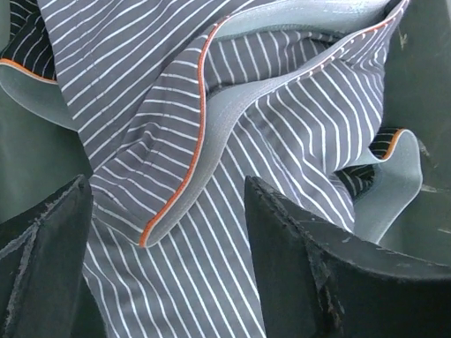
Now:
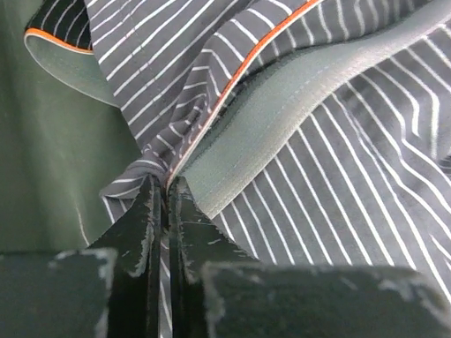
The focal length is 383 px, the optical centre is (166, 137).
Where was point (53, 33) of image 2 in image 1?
[22, 63]
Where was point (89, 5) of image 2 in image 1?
[54, 43]
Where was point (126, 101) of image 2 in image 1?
[83, 124]
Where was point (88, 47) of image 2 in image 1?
[52, 77]
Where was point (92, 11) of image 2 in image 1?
[57, 48]
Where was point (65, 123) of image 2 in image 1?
[23, 145]
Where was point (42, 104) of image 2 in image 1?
[3, 127]
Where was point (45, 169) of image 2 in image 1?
[3, 184]
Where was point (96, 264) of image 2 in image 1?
on the gripper
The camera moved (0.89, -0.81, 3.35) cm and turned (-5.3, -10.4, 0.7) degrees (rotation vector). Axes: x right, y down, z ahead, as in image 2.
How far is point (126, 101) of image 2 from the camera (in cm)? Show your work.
In image 1: (83, 124)
Lens distortion: small
Without the rotation = (83, 124) rotated by (5.3, 10.4, -0.7) degrees = (153, 89)
Disparity in x = 153 - 126 = 27 px
Pixels from centre = 153 - 166 = -13 px
Depth = (focal length * move right - pixels from centre * move ahead) / disparity = (383 * 0.89 - (-13) * 3.35) / 27 = (340.87 - (-43.55)) / 27 = 384.42 / 27 = 14.2 cm
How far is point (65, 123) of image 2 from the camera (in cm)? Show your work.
In image 1: (23, 145)
Lens distortion: small
Without the rotation = (23, 145) rotated by (5.3, 10.4, -0.7) degrees = (98, 111)
Disparity in x = 98 - 65 = 33 px
Pixels from centre = 98 - 166 = -68 px
Depth = (focal length * move right - pixels from centre * move ahead) / disparity = (383 * 0.89 - (-68) * 3.35) / 33 = (340.87 - (-227.8)) / 33 = 568.67 / 33 = 17.2 cm
